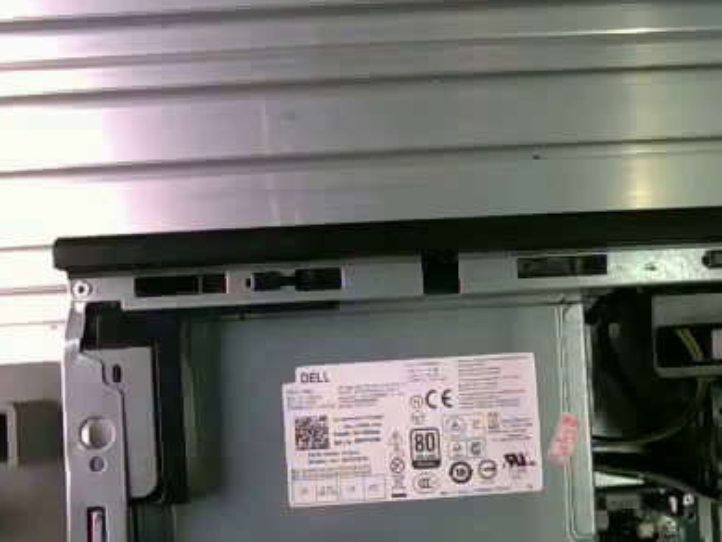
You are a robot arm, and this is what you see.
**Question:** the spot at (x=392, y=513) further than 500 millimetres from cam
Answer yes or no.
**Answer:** No

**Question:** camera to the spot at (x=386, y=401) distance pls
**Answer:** 22.1 centimetres

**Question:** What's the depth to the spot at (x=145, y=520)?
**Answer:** 21.5 centimetres

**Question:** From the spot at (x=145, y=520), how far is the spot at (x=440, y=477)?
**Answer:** 8.9 centimetres

